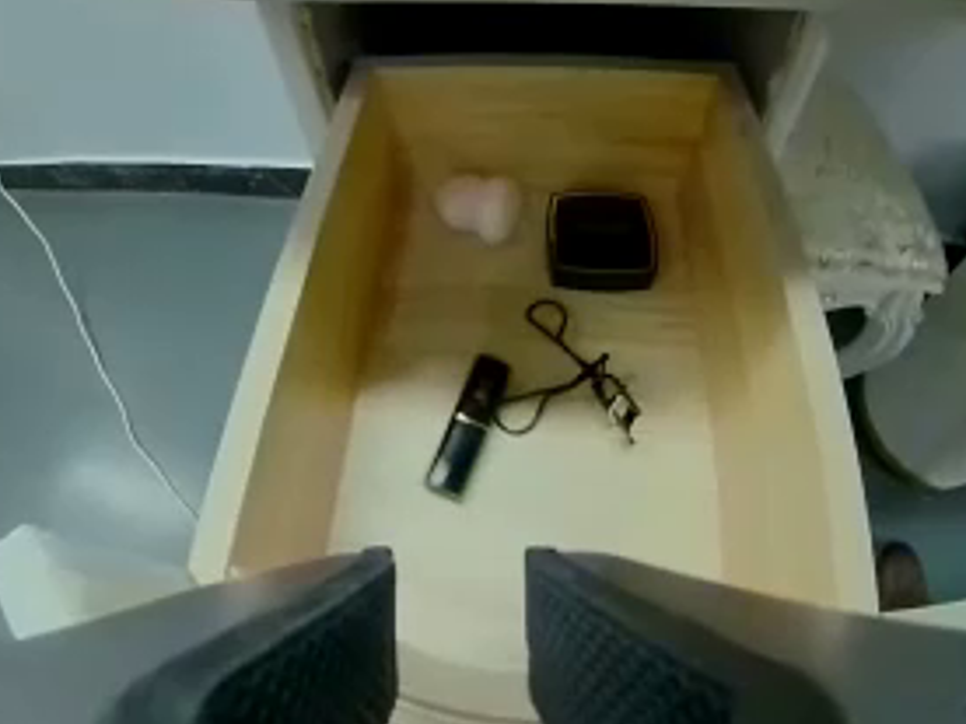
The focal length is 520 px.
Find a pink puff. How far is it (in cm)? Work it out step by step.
Pixel: (481, 208)
Opposite edges: (438, 189), (516, 220)
Size in the image = sqrt((516 - 438)^2 + (220 - 189)^2) = 84 px
Actual size ≈ 5.4 cm
Distance = focal length * actual size / size in the image = 520 * 5.4 / 84 = 33.4 cm
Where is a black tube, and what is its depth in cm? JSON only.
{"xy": [467, 431], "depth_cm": 26.7}
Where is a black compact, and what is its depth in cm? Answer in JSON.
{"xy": [600, 236], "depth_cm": 30.9}
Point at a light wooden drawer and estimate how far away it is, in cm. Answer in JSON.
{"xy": [295, 355], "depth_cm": 20.5}
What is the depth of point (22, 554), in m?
0.09
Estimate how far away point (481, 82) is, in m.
0.29
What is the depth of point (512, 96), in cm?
29.1
